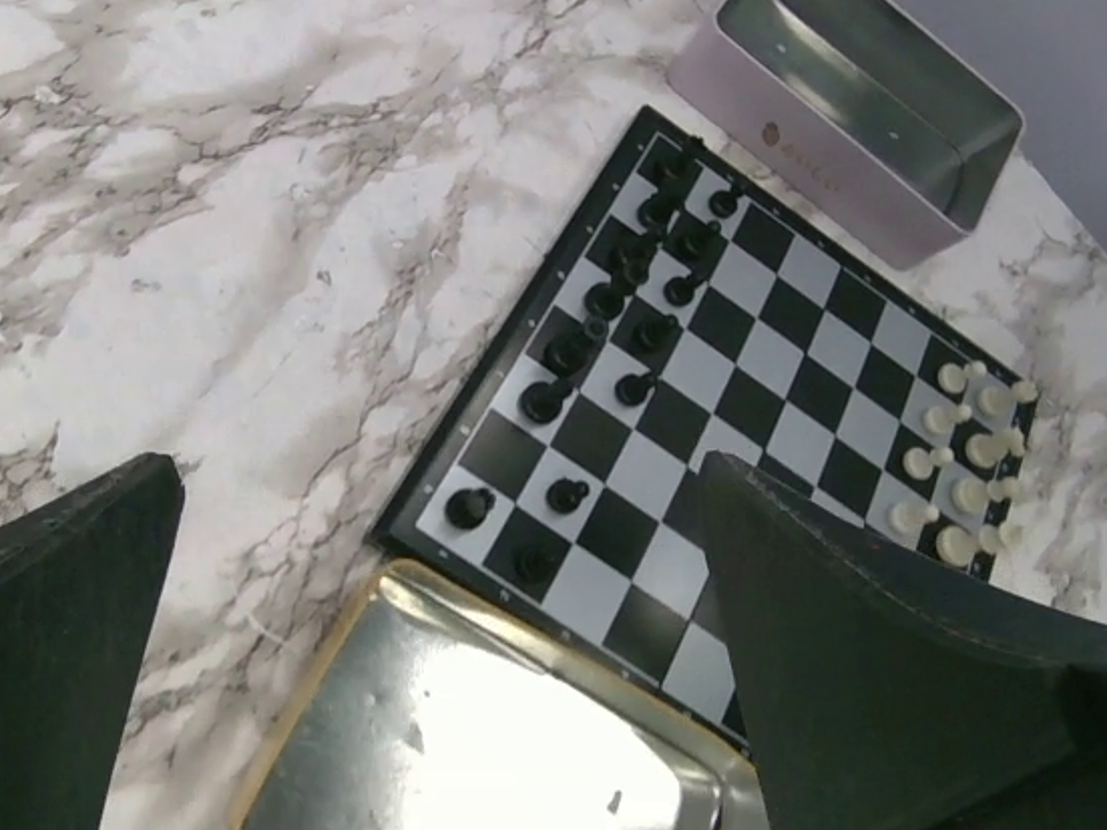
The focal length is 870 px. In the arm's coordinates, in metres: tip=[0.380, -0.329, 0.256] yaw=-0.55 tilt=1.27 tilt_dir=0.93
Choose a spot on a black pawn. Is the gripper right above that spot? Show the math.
Black pawn: pixel (473, 501)
Where the gripper would land: (294, 615)
Error right in the picture ~ 0.069 m
Error up in the picture ~ 0.047 m
Picture right, in the arm's axes = (cos(yaw), sin(yaw)) = (cos(-0.55), sin(-0.55)) = (0.853, -0.523)
Picture up, in the arm's axes = (-sin(yaw), cos(yaw)) = (0.523, 0.853)
Move = error right * picture right + error up * picture up = 0.069 * (0.853, -0.523) + 0.047 * (0.523, 0.853) = (0.083, 0.004) m
New position = tip + move = (0.380, -0.329) + (0.083, 0.004) = (0.463, -0.325) m
Length of the move = sqrt(0.083**2 + 0.004**2) = 0.083 m
Lined up (within 0.02 m)? 0.083 >= 0.02, so no
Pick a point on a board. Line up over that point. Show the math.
Board: pixel (798, 360)
Where the gripper would land: (294, 615)
Error right in the picture ~ 0.248 m
Error up in the picture ~ 0.132 m
Picture right, in the arm's axes = (cos(yaw), sin(yaw)) = (cos(-0.55), sin(-0.55)) = (0.853, -0.523)
Picture up, in the arm's axes = (-sin(yaw), cos(yaw)) = (0.523, 0.853)
Move = error right * picture right + error up * picture up = 0.248 * (0.853, -0.523) + 0.132 * (0.523, 0.853) = (0.281, -0.017) m
New position = tip + move = (0.380, -0.329) + (0.281, -0.017) = (0.661, -0.346) m
Length of the move = sqrt(0.281**2 + (-0.017)**2) = 0.282 m
Lined up already (within 0.02 m)? 0.282 >= 0.02, so no
